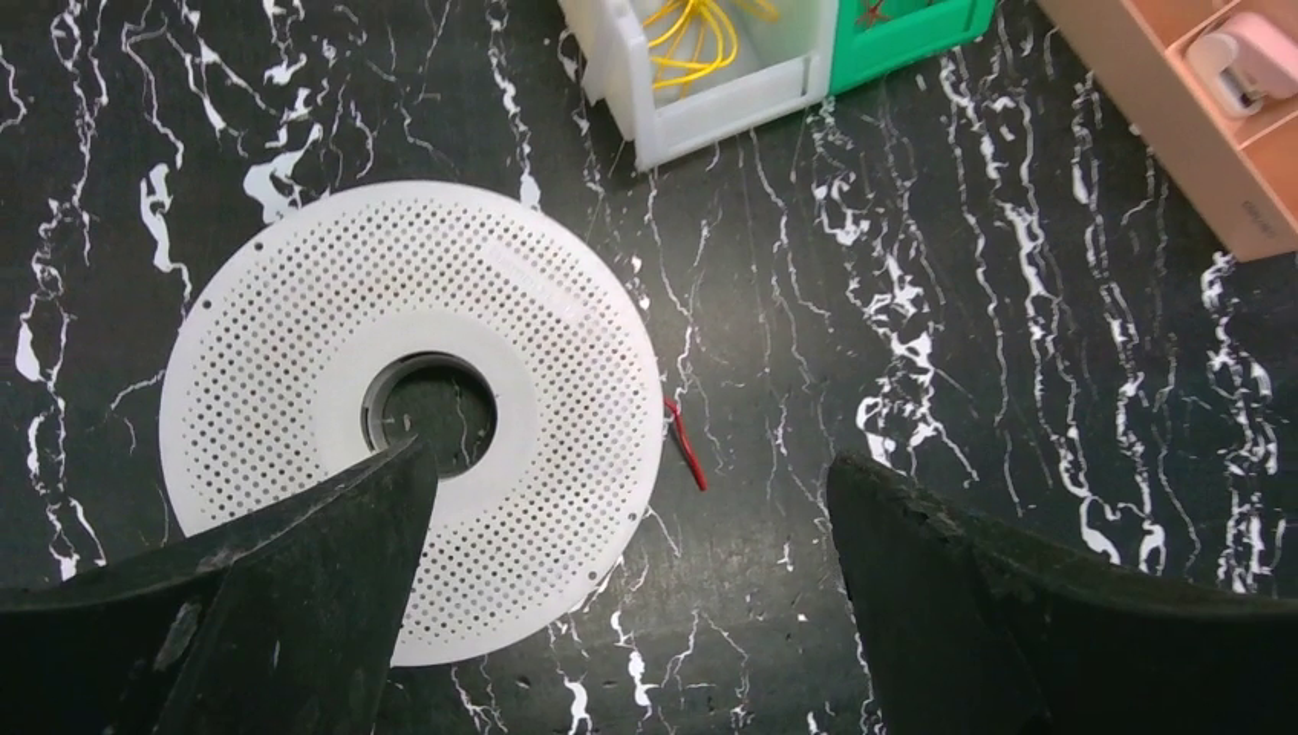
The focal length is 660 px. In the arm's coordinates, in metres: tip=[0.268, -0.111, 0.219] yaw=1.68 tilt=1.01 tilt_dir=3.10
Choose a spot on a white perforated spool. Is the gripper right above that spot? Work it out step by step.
White perforated spool: at (407, 268)
Going straight down, the gripper lands at: (553, 449)
Gap right in the image ≈ -0.062 m
Gap up in the image ≈ 0.074 m
Image right, in the arm's axes = (cos(yaw), sin(yaw)) = (cos(1.68), sin(1.68)) = (-0.109, 0.994)
Image up, in the arm's axes = (-sin(yaw), cos(yaw)) = (-0.994, -0.109)
Move = gap right × image right + gap up × image up = -0.062 × (-0.109, 0.994) + 0.074 × (-0.994, -0.109) = (-0.067, -0.070) m
Target = tip + move = (0.268, -0.111) + (-0.067, -0.070) = (0.201, -0.181) m
Distance to move = √((-0.067)² + (-0.070)²) = 0.097 m
Lined up (within 0.02 m)? 0.097 ≥ 0.02, so no
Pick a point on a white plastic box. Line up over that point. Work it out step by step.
White plastic box: at (772, 83)
Going straight down, the gripper lands at: (553, 449)
Gap right in the image ≈ 0.115 m
Gap up in the image ≈ 0.193 m
Image right, in the arm's axes = (cos(yaw), sin(yaw)) = (cos(1.68), sin(1.68)) = (-0.109, 0.994)
Image up, in the arm's axes = (-sin(yaw), cos(yaw)) = (-0.994, -0.109)
Move = gap right × image right + gap up × image up = 0.115 × (-0.109, 0.994) + 0.193 × (-0.994, -0.109) = (-0.204, 0.093) m
Target = tip + move = (0.268, -0.111) + (-0.204, 0.093) = (0.064, -0.018) m
Distance to move = √((-0.204)² + 0.093²) = 0.224 m
Lined up already (within 0.02 m)? 0.224 ≥ 0.02, so no
